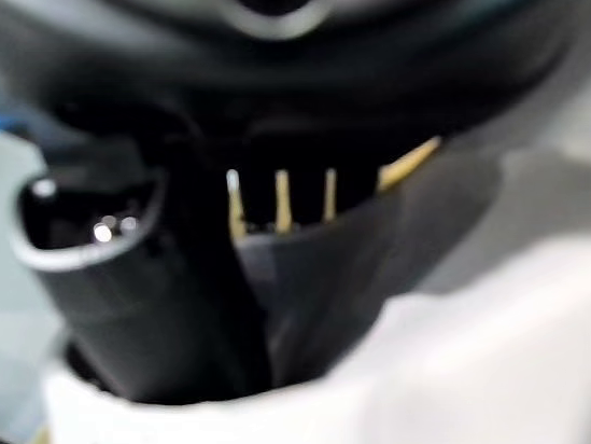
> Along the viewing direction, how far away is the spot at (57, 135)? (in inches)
Roughly 2.1 inches.
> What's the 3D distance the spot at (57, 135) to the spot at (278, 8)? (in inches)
Approximately 1.6 inches.
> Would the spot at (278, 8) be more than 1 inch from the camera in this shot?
yes
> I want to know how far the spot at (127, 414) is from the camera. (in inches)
2.6 inches.
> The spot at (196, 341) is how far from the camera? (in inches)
Close to 2.6 inches.
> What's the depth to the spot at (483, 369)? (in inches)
Estimated at 2.4 inches.
